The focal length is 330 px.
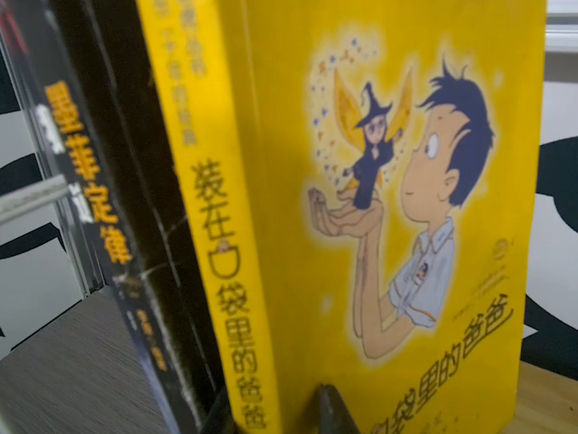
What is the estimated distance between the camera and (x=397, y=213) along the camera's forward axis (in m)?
0.107

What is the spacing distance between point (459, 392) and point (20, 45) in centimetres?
18.7

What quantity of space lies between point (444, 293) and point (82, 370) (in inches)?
19.47

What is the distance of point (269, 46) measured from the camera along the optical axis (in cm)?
6.2

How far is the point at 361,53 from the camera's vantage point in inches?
3.30

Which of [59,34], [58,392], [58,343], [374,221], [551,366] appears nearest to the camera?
[59,34]

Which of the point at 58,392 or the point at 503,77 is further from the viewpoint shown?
the point at 58,392

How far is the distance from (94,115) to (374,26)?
6.9 centimetres

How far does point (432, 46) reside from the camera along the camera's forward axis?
10.1 centimetres

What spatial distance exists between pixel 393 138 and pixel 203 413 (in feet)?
0.295

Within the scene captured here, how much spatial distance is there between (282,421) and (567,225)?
0.999 ft

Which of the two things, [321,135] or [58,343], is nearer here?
[321,135]

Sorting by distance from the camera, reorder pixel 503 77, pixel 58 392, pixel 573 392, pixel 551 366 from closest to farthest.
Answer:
1. pixel 503 77
2. pixel 573 392
3. pixel 551 366
4. pixel 58 392

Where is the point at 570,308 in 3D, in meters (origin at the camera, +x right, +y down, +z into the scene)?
(0.248, 0.075, 0.295)

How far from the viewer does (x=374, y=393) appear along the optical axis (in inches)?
4.44

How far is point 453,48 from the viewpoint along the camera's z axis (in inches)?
4.22

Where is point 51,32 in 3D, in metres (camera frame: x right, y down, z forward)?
(-0.043, -0.031, 0.059)

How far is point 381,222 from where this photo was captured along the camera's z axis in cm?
10.3

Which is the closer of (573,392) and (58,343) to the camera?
(573,392)

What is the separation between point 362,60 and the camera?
0.277ft

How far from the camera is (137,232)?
0.072 m

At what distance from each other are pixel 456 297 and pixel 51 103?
0.148 meters

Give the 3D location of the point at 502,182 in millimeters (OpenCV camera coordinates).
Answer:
(91, -14, 142)
